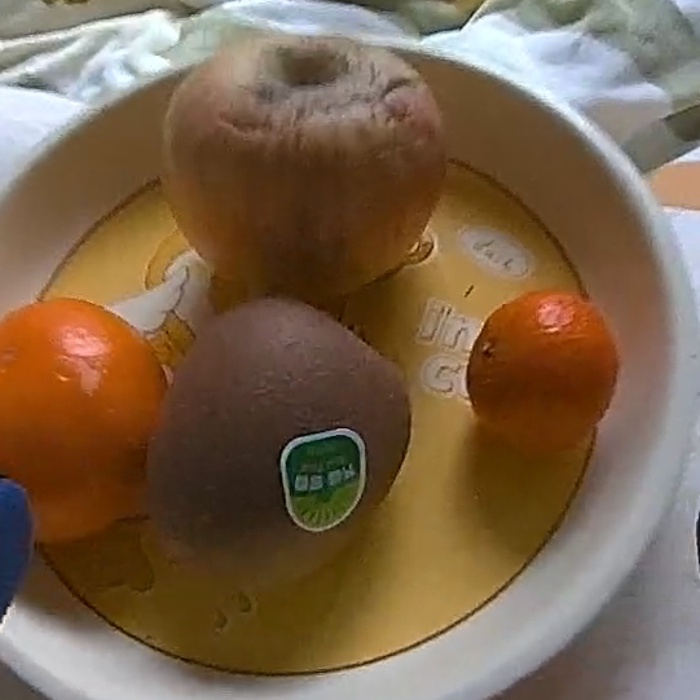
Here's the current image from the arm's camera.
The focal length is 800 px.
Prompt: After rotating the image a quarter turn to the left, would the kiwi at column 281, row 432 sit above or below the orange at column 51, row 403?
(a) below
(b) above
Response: (b)

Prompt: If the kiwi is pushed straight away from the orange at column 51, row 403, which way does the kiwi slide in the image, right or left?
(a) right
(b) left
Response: (a)

